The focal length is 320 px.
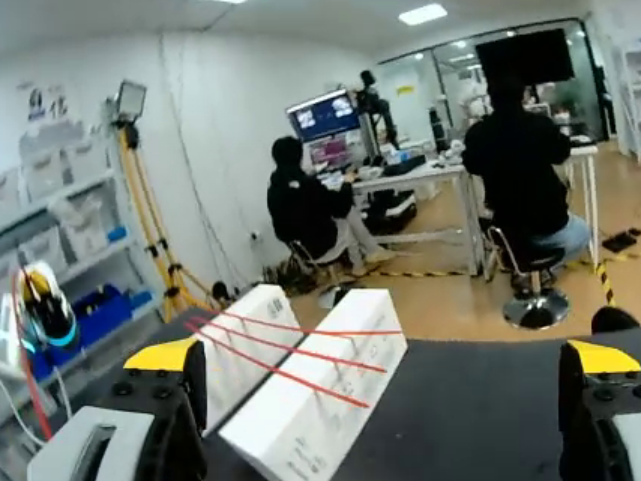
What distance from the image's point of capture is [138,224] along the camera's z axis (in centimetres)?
222.7

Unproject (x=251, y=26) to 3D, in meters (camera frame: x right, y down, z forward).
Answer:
(-0.918, -2.381, 2.979)

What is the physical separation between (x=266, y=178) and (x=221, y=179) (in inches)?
23.02

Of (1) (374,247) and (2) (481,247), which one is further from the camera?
(1) (374,247)

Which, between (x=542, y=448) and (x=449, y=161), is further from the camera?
(x=449, y=161)

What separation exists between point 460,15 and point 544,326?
4.93 m

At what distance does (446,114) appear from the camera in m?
5.19

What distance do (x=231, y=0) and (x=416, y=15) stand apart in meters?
2.88

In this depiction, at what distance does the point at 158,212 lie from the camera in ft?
7.71

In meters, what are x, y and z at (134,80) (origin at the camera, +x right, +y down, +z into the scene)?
(-1.693, -1.280, 2.142)

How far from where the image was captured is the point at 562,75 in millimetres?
1286

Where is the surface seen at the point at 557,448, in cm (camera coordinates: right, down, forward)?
(21.2, 21.5, 19.3)

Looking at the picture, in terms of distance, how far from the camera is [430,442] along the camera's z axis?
28.2cm

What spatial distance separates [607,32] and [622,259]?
343.2 centimetres

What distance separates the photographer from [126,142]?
1.68m

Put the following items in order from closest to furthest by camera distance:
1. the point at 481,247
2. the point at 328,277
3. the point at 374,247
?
the point at 481,247 → the point at 374,247 → the point at 328,277

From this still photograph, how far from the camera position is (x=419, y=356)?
0.42 m

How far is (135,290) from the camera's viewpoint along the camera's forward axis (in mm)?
2096

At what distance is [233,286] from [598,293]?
2870mm

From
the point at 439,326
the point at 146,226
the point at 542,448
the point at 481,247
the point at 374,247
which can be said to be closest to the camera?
the point at 542,448

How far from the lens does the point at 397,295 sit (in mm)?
2094

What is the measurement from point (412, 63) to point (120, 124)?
5369mm
